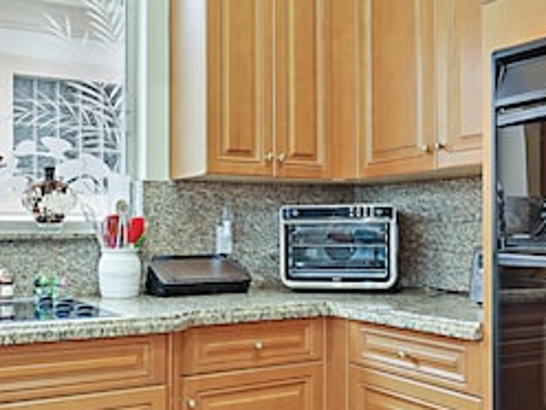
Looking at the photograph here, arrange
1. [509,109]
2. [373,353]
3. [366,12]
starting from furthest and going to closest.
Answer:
[366,12]
[373,353]
[509,109]

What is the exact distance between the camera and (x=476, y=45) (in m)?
2.36

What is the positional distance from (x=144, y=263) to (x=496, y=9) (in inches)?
62.0

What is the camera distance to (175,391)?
2146mm

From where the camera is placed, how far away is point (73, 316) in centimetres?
207

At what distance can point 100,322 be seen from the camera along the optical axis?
1967mm

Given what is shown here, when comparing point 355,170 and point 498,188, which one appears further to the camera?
point 355,170

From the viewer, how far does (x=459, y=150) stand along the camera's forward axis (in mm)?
2423

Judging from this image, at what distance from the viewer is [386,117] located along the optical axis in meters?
2.74

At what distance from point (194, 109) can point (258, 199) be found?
0.56 m

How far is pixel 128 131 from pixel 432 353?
60.4 inches

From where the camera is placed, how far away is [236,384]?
2.30 m

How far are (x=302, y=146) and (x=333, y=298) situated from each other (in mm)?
643

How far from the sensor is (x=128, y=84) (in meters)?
2.95

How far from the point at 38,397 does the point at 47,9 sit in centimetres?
164

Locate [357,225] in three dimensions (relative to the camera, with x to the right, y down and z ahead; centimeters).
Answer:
(32, 8, 274)

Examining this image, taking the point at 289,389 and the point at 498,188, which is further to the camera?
the point at 289,389

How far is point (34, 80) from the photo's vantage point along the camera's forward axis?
275cm

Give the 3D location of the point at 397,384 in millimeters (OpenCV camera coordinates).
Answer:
(387, 570, 2253)

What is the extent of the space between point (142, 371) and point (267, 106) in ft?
3.89

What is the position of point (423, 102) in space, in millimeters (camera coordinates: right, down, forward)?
(527, -360, 2570)

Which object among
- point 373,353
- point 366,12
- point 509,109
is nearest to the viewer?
point 509,109

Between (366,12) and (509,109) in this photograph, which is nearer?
(509,109)
